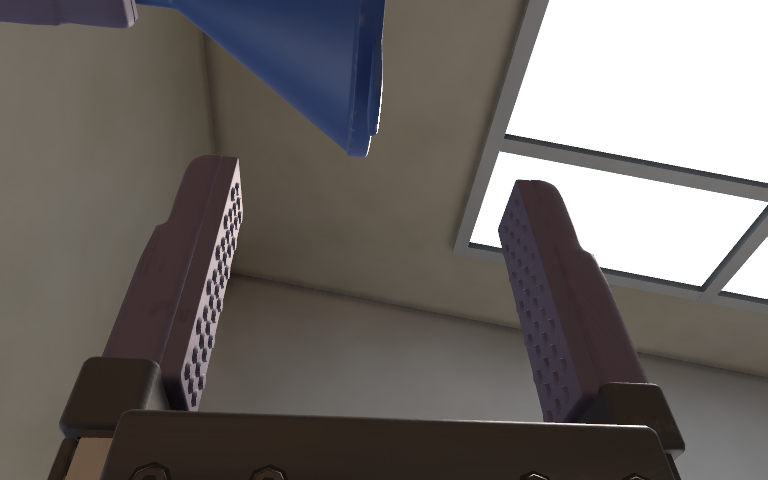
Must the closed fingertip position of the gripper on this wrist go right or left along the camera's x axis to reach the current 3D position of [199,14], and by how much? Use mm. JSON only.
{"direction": "left", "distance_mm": 62}

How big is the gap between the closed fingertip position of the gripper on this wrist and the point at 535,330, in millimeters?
47

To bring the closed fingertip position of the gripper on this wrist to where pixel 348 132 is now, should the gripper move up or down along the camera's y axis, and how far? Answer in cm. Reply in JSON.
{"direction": "up", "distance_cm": 2.6}

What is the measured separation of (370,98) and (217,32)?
7.2 centimetres

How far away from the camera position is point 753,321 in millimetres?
1741

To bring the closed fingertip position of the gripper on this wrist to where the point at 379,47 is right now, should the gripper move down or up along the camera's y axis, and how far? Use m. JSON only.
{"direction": "up", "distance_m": 0.044}

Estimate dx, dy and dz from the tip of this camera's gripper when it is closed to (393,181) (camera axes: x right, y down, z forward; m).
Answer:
(0.029, -0.155, 1.437)

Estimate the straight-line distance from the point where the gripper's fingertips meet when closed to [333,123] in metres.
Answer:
0.069

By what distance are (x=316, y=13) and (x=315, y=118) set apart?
1.63 inches

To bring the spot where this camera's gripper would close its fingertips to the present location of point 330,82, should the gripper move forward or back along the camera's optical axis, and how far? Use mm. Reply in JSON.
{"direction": "forward", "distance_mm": 44}

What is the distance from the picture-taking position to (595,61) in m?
1.239

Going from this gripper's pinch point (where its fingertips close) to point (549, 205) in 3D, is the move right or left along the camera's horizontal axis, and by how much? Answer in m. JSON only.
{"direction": "right", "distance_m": 0.038}

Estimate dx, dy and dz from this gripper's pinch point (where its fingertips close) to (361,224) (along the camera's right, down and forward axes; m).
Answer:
(-0.067, -0.037, 1.570)

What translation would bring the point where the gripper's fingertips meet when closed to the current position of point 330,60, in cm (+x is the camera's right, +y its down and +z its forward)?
(-1.5, -4.4, 3.9)

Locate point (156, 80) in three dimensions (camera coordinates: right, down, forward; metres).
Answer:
(-0.475, -0.333, 1.155)

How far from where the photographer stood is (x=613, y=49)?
121.5 cm

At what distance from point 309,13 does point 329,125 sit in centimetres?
4.0

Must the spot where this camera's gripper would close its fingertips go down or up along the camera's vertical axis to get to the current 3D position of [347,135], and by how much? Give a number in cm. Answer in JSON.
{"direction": "up", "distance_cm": 2.5}

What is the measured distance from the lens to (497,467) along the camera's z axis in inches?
2.64

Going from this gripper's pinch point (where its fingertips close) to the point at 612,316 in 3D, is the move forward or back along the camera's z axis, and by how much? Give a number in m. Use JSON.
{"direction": "back", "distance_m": 0.030}
